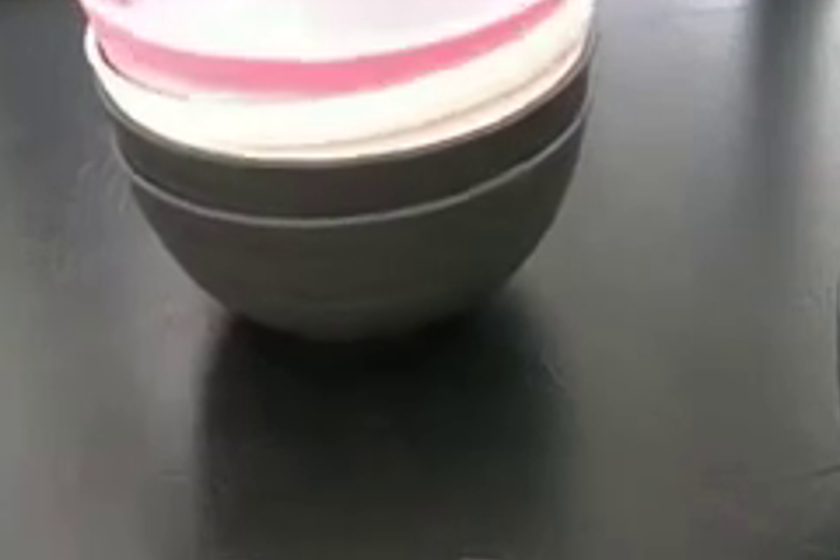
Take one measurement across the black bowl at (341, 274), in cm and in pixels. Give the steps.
Real span ~ 11.0 cm
Edges: (185, 269), (555, 213)
Apparent span = sqrt((555 - 185)**2 + (269 - 213)**2) = 374 px
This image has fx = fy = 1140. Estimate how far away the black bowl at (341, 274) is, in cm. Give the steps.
Distance from the camera = focal length * real span / apparent span = 1140 * 11.0 / 374 = 33.5 cm
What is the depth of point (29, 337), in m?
0.420
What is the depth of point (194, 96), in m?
0.292
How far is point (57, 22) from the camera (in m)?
0.631
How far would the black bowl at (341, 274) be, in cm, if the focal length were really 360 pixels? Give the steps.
Distance from the camera = focal length * real span / apparent span = 360 * 11.0 / 374 = 10.6 cm
